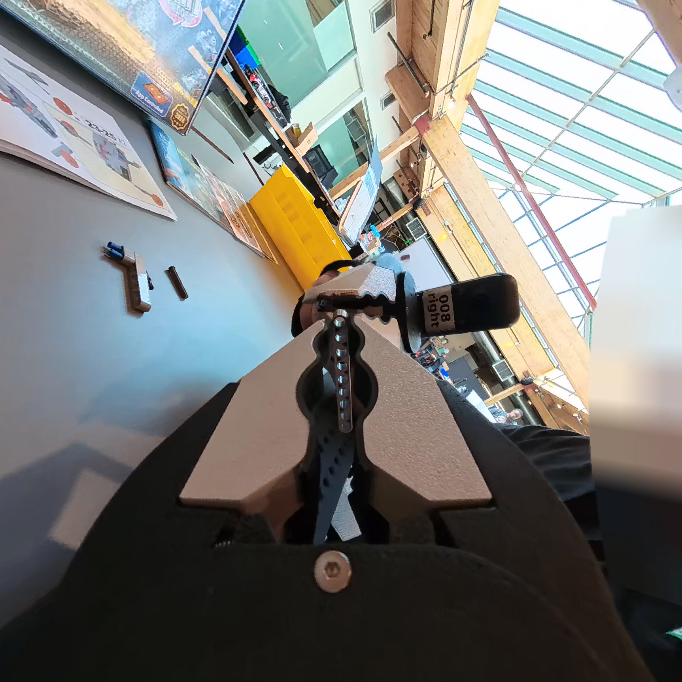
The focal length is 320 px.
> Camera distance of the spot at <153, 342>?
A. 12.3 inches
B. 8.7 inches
B
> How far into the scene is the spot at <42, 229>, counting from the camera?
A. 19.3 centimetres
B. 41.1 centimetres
A
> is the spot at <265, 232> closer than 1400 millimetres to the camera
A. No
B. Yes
B
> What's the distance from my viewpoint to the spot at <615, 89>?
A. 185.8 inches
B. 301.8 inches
A
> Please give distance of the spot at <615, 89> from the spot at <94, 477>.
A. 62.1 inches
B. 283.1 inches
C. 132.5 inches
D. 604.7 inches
B
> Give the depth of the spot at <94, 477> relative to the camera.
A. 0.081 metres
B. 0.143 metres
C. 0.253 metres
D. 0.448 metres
B
